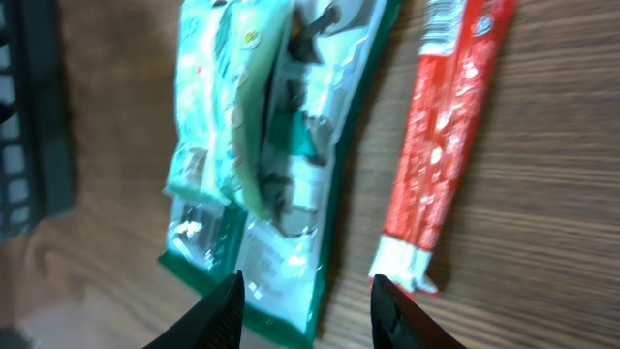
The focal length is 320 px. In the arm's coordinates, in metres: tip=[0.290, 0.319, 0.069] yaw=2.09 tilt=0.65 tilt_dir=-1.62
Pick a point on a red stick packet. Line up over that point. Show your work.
Red stick packet: at (466, 27)
Spot straight below the gripper: (380, 236)
Error right in the picture ≈ 0.033 m
Error up in the picture ≈ 0.090 m
Picture right, in the arm's axes = (cos(yaw), sin(yaw)) = (cos(2.09), sin(2.09)) = (-0.496, 0.868)
Picture up, in the arm's axes = (-sin(yaw), cos(yaw)) = (-0.868, -0.496)
Move = error right × picture right + error up × picture up = 0.033 × (-0.496, 0.868) + 0.090 × (-0.868, -0.496) = (-0.094, -0.016) m
New position = tip + move = (0.290, 0.319) + (-0.094, -0.016) = (0.196, 0.303) m
Length of the move = √((-0.094)² + (-0.016)²) = 0.095 m
Lined up before the move (within 0.02 m)? 0.095 ≥ 0.02, so no
